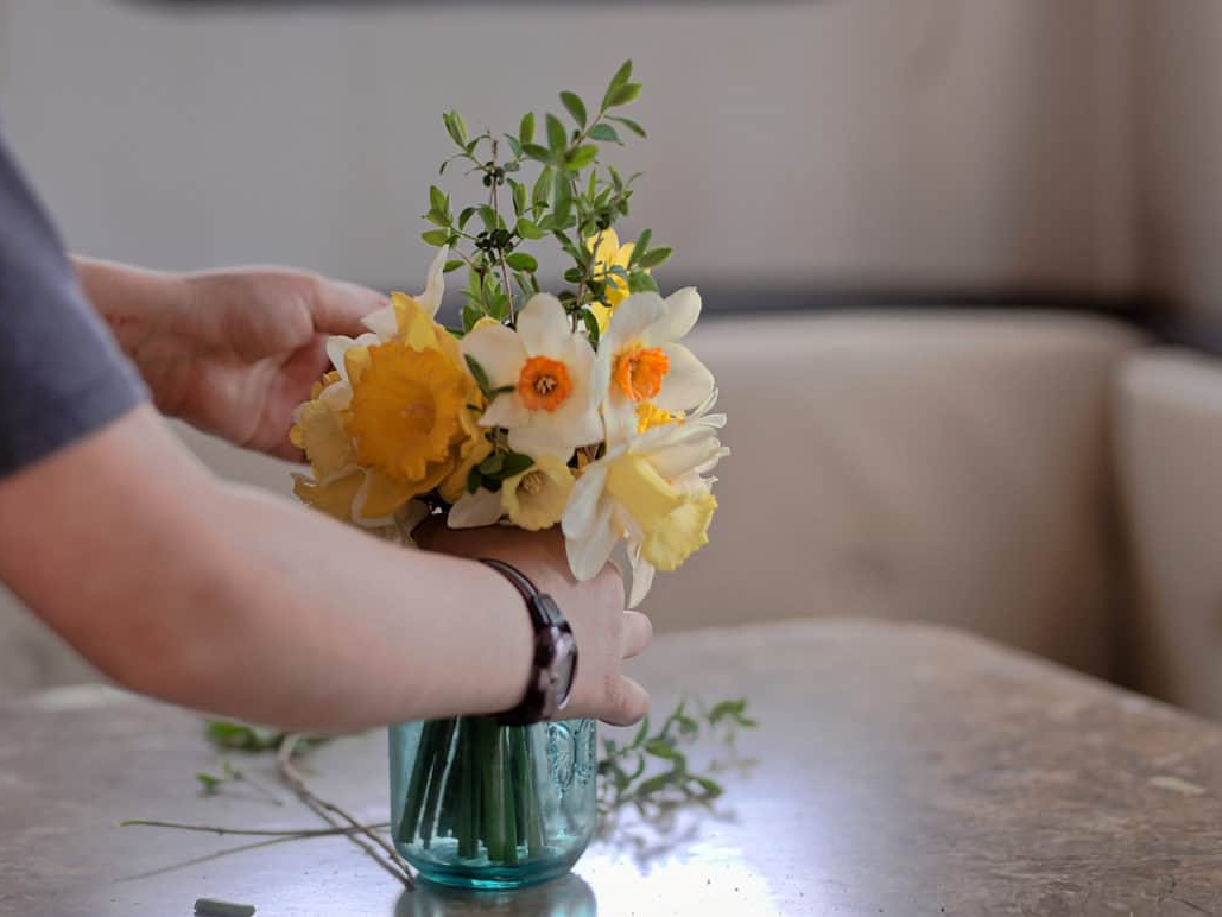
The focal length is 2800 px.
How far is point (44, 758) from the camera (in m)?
1.561
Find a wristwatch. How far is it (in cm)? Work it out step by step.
Location: (544, 655)
Edges: (529, 577), (548, 719)
Size in pixels = sqrt((548 - 529)**2 + (719 - 577)**2) = 143 px
Actual size ~ 6.0 cm
Distance = focal length * actual size / size in pixels = 2800 * 6.0 / 143 = 117.5 cm
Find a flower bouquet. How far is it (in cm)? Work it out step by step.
Location: (521, 450)
Edges: (481, 884), (567, 92)
Size in pixels = sqrt((567 - 481)**2 + (884 - 92)**2) = 797 px
Actual size ~ 35.5 cm
Distance = focal length * actual size / size in pixels = 2800 * 35.5 / 797 = 124.7 cm
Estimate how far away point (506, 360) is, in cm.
122.6
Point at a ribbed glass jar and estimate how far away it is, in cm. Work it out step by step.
Location: (493, 799)
Edges: (391, 803), (595, 796)
Size in pixels = sqrt((595 - 391)**2 + (803 - 796)**2) = 204 px
Actual size ~ 9.3 cm
Distance = focal length * actual size / size in pixels = 2800 * 9.3 / 204 = 127.6 cm
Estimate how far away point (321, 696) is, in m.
1.108
